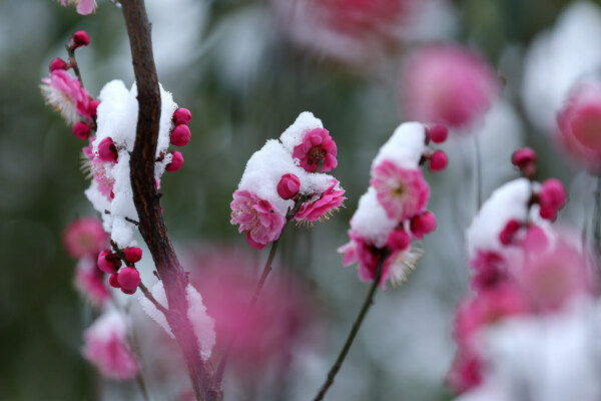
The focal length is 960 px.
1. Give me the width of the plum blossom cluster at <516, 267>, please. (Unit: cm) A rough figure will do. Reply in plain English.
The plum blossom cluster at <516, 267> measures 5 cm across.
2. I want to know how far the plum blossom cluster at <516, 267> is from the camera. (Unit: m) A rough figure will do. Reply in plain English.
The plum blossom cluster at <516, 267> is at a depth of 0.35 m.
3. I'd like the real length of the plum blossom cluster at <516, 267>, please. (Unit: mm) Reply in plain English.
Taking its longest dimension, the plum blossom cluster at <516, 267> measures about 85 mm.
